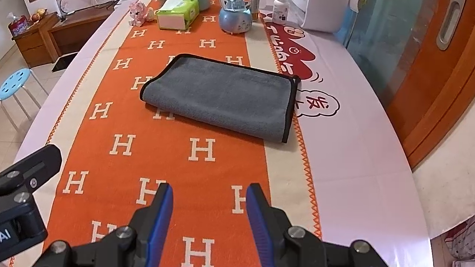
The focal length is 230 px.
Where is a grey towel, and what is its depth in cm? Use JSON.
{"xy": [250, 101], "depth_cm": 44.4}
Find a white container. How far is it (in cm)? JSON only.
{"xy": [281, 3], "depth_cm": 63.2}
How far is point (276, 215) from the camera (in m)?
0.093
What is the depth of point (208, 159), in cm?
37.8
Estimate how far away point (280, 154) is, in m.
0.378
